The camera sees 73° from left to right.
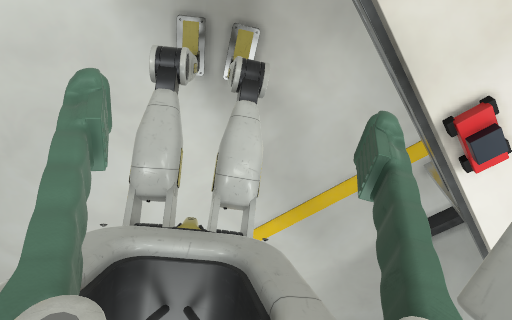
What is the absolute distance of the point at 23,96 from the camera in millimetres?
1433

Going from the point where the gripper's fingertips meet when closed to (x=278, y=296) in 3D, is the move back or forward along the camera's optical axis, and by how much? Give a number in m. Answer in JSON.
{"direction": "forward", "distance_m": 0.257}

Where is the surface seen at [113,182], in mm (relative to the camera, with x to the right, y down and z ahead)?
(-705, 111, 1706)

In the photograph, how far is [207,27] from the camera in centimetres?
131.0

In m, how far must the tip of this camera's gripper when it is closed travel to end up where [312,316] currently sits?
0.301

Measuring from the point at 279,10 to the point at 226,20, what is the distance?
20.2 centimetres

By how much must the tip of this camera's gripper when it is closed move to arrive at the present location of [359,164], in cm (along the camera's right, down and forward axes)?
(6.0, 2.3, -0.1)

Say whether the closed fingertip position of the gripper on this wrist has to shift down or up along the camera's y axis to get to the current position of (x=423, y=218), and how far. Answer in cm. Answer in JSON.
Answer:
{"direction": "down", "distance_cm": 4.1}

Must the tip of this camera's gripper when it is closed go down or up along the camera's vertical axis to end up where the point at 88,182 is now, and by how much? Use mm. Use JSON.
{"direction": "down", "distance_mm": 29}

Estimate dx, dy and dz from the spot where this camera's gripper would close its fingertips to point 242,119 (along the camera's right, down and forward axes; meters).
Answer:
(-0.024, -0.074, 0.636)

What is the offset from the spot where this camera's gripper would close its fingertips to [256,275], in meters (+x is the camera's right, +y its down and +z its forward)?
(0.008, 0.188, 0.324)

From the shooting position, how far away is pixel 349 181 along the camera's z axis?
69.27 inches

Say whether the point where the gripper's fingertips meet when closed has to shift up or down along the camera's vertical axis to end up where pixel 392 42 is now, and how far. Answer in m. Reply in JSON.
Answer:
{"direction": "up", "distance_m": 0.165}

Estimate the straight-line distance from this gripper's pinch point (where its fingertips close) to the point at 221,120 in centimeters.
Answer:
137.9

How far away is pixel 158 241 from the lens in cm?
56.2

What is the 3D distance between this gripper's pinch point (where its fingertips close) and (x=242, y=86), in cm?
69.6

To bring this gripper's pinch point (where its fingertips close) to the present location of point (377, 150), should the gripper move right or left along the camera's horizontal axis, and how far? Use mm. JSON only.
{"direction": "right", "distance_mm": 59}

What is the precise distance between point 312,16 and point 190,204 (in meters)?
1.081

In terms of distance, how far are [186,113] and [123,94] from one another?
26.9 cm

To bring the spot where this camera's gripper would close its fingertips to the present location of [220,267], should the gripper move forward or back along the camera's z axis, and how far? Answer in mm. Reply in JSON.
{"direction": "forward", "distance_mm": 382}
